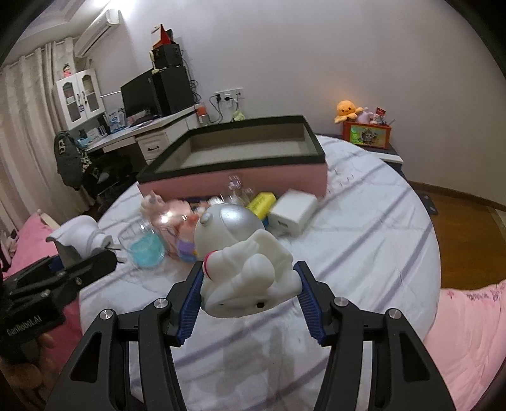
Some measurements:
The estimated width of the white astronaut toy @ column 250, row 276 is 4.2 centimetres.
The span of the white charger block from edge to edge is 4.2 centimetres.
